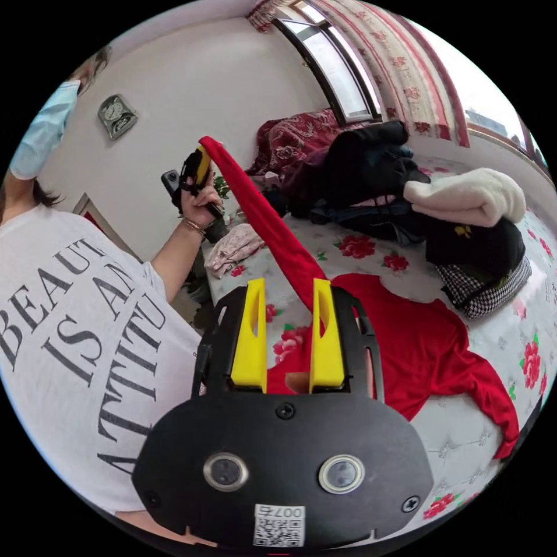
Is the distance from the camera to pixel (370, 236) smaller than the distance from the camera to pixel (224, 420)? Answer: no
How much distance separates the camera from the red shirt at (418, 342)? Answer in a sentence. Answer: From where the picture was taken, the red shirt at (418, 342) is about 251 millimeters away.
